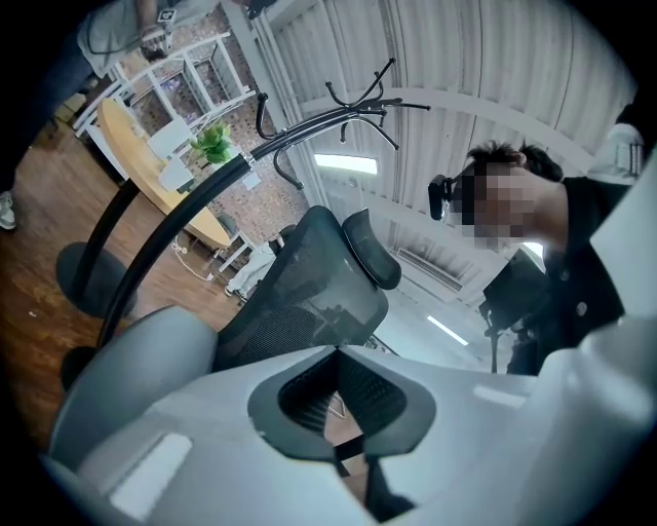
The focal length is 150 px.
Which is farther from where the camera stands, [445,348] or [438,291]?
[445,348]

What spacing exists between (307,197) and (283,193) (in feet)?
2.13

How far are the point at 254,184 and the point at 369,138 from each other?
2204mm

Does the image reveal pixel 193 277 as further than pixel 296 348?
Yes

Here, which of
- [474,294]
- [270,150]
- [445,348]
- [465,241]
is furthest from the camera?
[445,348]

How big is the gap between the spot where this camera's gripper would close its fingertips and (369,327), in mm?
535

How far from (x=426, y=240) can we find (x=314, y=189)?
2.57m

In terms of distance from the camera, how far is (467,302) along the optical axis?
2.60 meters

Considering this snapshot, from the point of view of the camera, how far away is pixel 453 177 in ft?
4.88

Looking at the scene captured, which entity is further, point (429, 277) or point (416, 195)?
point (429, 277)

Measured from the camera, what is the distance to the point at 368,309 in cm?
58.6

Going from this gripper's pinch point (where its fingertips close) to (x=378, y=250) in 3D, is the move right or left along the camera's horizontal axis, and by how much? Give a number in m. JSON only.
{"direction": "right", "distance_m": 0.177}

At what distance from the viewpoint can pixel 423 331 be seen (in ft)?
11.72

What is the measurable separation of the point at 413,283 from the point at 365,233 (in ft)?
10.45

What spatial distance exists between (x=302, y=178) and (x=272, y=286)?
3433 mm

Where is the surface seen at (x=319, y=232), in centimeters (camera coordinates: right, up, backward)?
(-3.9, 9.4, -43.7)

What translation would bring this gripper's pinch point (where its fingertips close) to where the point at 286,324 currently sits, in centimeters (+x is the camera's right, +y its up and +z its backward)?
(-12.6, -9.6, -26.0)

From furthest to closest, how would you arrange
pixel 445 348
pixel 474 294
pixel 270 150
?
1. pixel 445 348
2. pixel 474 294
3. pixel 270 150

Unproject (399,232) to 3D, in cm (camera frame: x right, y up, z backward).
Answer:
(132.3, 65.2, -290.6)

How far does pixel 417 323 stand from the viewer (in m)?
3.70

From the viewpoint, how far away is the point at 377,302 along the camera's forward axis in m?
0.62

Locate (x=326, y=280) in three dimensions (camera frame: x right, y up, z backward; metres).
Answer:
(-0.019, -0.047, -0.462)

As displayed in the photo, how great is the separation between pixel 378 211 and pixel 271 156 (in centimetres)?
233.8

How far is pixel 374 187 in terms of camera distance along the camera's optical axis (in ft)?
8.60

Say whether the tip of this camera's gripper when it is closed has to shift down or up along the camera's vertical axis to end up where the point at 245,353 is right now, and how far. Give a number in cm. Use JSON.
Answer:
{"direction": "down", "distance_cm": 15.0}

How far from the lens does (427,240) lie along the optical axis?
249.6cm

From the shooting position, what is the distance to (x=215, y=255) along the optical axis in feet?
8.08
